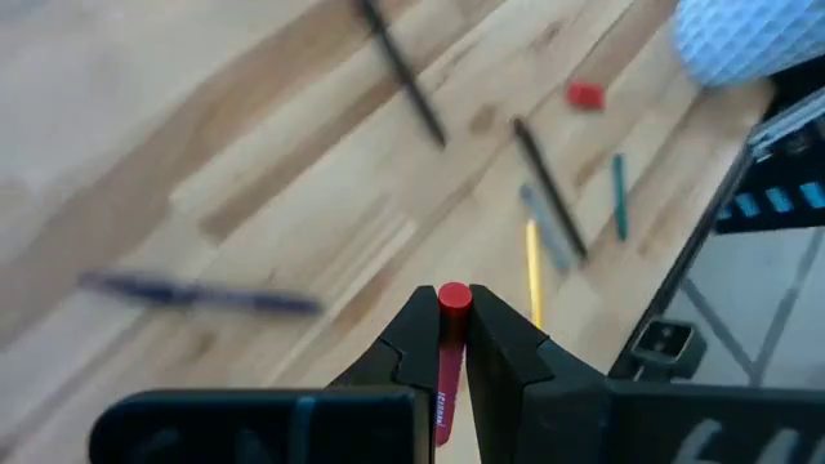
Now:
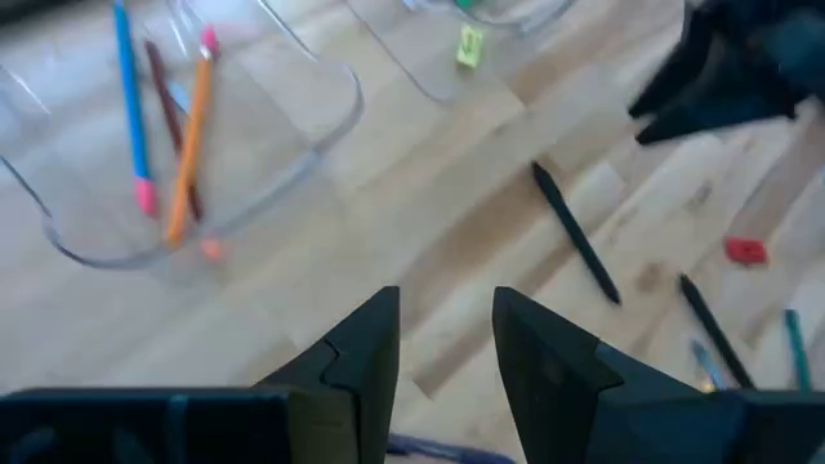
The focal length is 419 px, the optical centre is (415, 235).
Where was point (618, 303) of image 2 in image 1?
[445, 145]
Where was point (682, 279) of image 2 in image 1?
[518, 123]
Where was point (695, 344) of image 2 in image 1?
[525, 188]
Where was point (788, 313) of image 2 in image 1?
[617, 158]
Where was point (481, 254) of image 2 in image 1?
[286, 85]
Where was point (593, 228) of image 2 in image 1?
[425, 63]
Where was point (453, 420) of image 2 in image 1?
[250, 264]
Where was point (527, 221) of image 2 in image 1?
[347, 48]
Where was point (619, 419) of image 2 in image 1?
on the gripper
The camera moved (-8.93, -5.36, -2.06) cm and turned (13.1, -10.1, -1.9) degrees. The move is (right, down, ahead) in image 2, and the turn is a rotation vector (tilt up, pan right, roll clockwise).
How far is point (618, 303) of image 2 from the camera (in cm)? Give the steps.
Match in image 1: (445, 145)
Lens distortion: small
With the camera's turn undone = (445, 145) rotated by (-13.1, 10.1, 1.9) degrees = (521, 243)
Disparity in x = 521 - 618 = -97 px
Pixels from centre = 521 - 415 = 106 px
Depth = (focal length × move right - pixels from centre × move ahead) / disparity = (419 × (-8.93) - 106 × (-2.06)) / (-97) = (-3741.67 - (-218.36)) / (-97) = -3523.31 / (-97) = 36.3 cm
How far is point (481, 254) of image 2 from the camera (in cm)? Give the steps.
Match in image 1: (286, 85)
Lens distortion: small
With the camera's turn undone = (286, 85) rotated by (-13.1, 10.1, 1.9) degrees = (371, 187)
Disparity in x = 371 - 481 = -110 px
Pixels from centre = 371 - 415 = -44 px
Depth = (focal length × move right - pixels from centre × move ahead) / disparity = (419 × (-8.93) - (-44) × (-2.06)) / (-110) = (-3741.67 - 90.64) / (-110) = -3832.31 / (-110) = 34.8 cm
